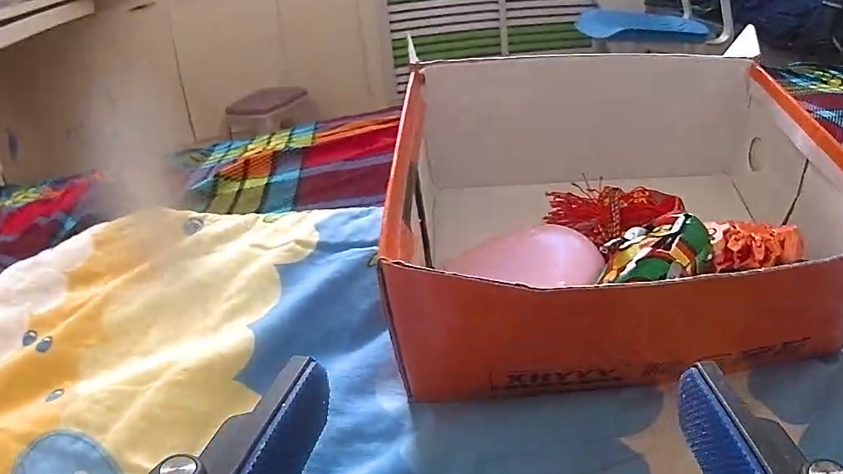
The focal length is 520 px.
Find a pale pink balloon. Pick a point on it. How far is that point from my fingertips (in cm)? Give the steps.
Where the fingertips would meet: pixel (497, 358), depth ≈ 13.1 cm
Pale pink balloon: pixel (530, 253), depth ≈ 24.5 cm
Ahead = object depth − fingertip depth = 24.5 − 13.1 = 11.4 cm
Right of the fingertips ≈ 1.6 cm
Down from the fingertips ≈ -2.0 cm
Distance = √(ahead² + right² + down²) = √(11.4² + 1.6² + (-2.0)²) = 11.7 cm
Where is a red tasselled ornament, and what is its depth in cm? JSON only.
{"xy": [601, 205], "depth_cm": 29.6}
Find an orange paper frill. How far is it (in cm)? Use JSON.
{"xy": [757, 243], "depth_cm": 21.4}
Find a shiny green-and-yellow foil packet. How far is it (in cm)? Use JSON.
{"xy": [660, 252], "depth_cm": 19.3}
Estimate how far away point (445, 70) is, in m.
0.30
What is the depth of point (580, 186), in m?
0.36
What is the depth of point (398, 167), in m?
0.22
